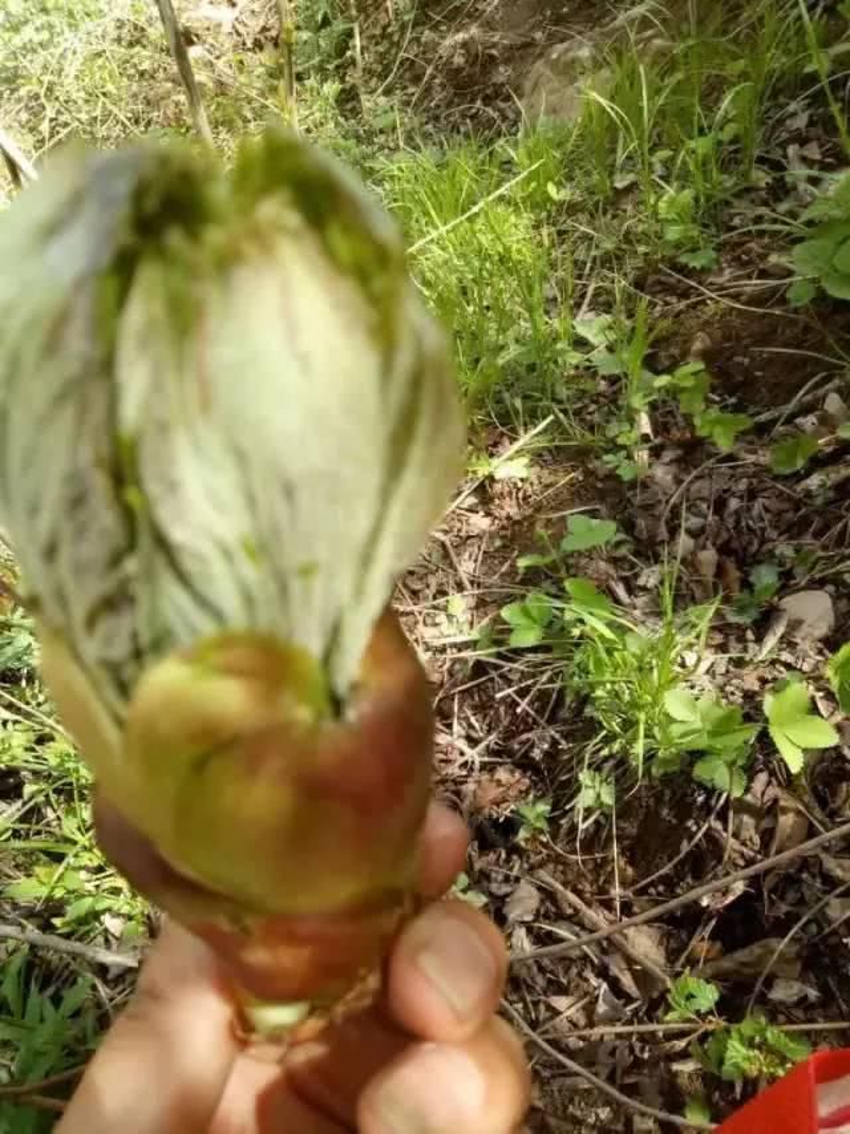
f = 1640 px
[request] Based on this photo, what's the distance between the green weed located at (752, 1051) and the small green plant located at (630, 671)? Tell me briefly.
[reply] It comes to 0.31 m.
[request] what depth is the green weed located at (752, 1051) at
Tell me briefly.
[reply] It's about 1.24 m away.
[request] i need the depth for the small green plant located at (630, 671)
Tell me briefly.
[reply] About 1.36 m from the camera.
